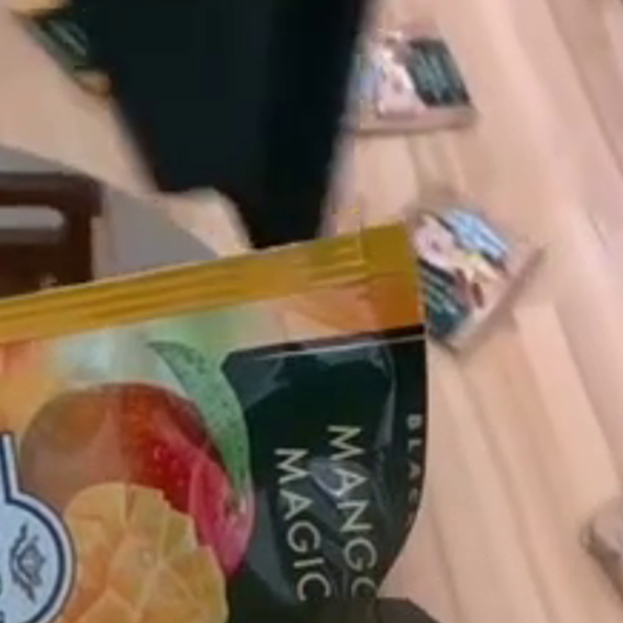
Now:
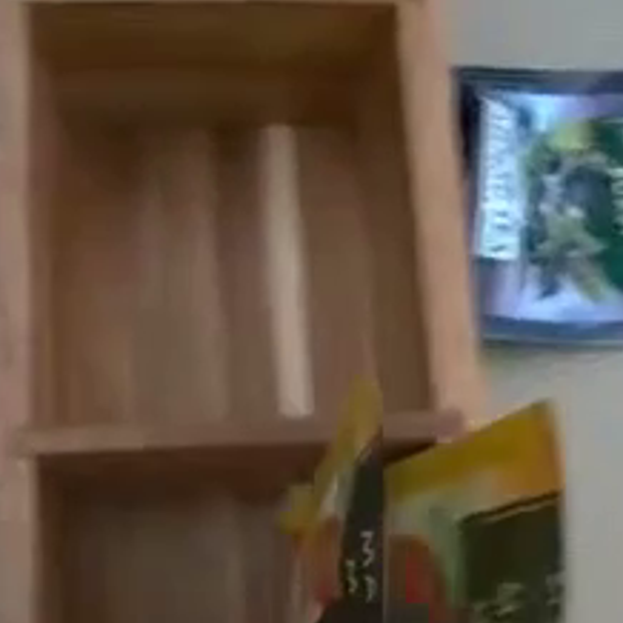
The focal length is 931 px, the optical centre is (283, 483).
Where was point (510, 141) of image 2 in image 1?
hidden
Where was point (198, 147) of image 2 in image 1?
hidden
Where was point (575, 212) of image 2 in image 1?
hidden
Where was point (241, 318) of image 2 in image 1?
hidden
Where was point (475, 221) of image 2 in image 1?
hidden
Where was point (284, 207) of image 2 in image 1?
hidden
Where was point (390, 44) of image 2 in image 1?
hidden
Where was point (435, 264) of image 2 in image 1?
hidden
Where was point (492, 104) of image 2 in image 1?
hidden
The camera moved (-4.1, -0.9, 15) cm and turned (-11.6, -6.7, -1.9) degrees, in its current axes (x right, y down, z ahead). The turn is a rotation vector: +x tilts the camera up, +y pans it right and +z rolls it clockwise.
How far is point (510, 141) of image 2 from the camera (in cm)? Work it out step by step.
Match in image 1: hidden, so can't triangulate
Estimated depth ≈ 19.8 cm
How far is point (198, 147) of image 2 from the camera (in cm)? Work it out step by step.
Match in image 1: hidden, so can't triangulate
Estimated depth ≈ 19.4 cm
